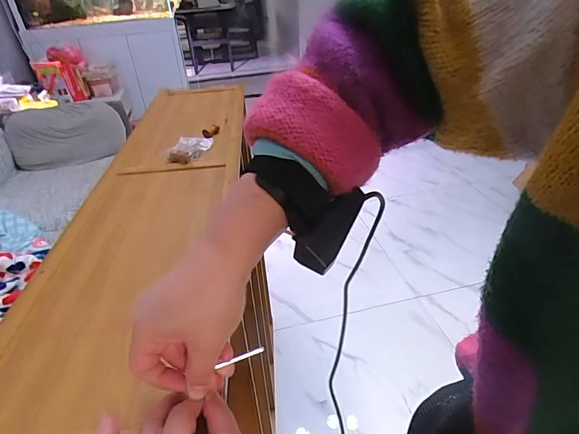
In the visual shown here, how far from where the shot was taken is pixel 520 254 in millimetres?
255

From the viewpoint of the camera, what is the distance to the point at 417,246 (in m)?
1.939

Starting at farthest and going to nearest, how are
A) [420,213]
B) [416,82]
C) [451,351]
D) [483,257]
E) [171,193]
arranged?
[420,213]
[483,257]
[451,351]
[171,193]
[416,82]

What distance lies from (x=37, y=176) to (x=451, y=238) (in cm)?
201.2

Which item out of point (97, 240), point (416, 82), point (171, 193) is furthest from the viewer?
point (171, 193)

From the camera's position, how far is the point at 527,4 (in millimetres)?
207

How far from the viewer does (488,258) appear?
6.043 ft

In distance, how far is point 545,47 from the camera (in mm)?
206

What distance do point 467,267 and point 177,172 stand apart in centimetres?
158.9

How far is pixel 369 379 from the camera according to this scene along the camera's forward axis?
4.501 feet

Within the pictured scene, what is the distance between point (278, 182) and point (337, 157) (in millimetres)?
44

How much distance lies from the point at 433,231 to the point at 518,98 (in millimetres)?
1889

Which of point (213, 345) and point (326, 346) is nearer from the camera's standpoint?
point (213, 345)

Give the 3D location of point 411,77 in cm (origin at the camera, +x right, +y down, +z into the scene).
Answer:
(8.2, -9.3, 25.7)

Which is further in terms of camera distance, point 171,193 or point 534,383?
point 171,193

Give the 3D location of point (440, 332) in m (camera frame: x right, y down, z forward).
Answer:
(0.594, 0.457, 1.512)

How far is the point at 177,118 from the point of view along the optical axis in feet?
2.733

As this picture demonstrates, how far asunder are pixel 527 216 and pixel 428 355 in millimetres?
1341

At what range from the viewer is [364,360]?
142.8 cm

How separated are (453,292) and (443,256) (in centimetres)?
24.7

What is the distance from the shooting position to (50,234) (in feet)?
4.804

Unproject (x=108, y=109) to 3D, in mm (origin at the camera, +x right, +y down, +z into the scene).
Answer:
(-954, -570, 2026)
